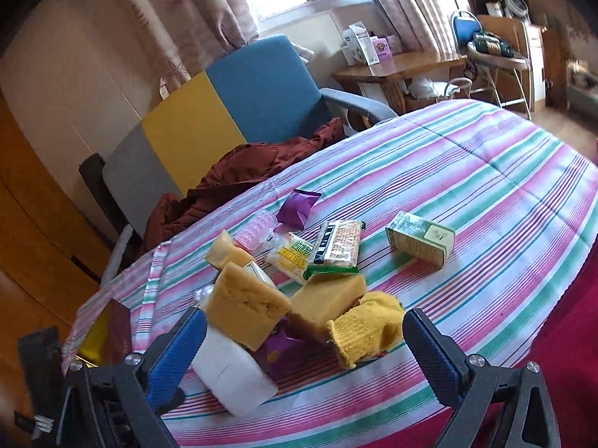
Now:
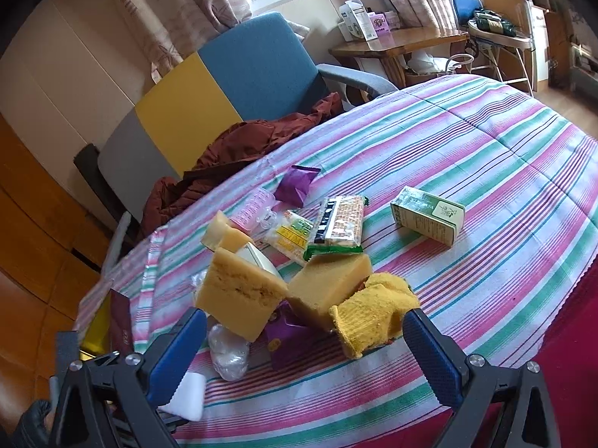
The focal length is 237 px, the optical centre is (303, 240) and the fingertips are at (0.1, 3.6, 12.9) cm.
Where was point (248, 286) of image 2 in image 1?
[256, 300]
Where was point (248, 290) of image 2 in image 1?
[256, 303]
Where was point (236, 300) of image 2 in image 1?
[244, 312]
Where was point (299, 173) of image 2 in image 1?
[300, 197]
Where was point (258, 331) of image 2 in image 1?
[260, 342]
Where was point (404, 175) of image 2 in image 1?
[399, 201]
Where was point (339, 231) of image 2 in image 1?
[337, 253]
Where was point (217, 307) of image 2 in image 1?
[224, 317]
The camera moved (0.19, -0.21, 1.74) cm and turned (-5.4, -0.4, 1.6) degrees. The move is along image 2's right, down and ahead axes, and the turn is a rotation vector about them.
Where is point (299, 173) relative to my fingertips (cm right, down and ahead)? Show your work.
Same point in image 1: (300, 197)
Lens distortion: small
With the camera's turn undone = (300, 197) rotated by (5.4, 0.4, -1.6) degrees = (300, 174)
Shift in x = 300 - 299 = 1 px, too small to triangulate
Estimated depth ~ 32.8 cm
Right of the camera ~ -0.7 cm
Down from the camera ~ -9.6 cm
From the fingertips = (right, down, depth) - fingertips = (-0.7, -9.6, 32.8) - (0.1, 3.6, 12.9) = (-0.8, -13.2, 19.9) cm
Would the fingertips close on that exact spot? no
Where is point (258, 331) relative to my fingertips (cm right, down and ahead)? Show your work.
Same point in image 1: (260, 342)
Lens distortion: too large to triangulate
Estimated depth ~ 19.4 cm
Right of the camera ~ -4.0 cm
Down from the camera ~ 8.0 cm
From the fingertips = (right, down, depth) - fingertips = (-4.0, 8.0, 19.4) - (0.1, 3.6, 12.9) = (-4.1, 4.4, 6.5) cm
Would the fingertips close on that exact spot? no
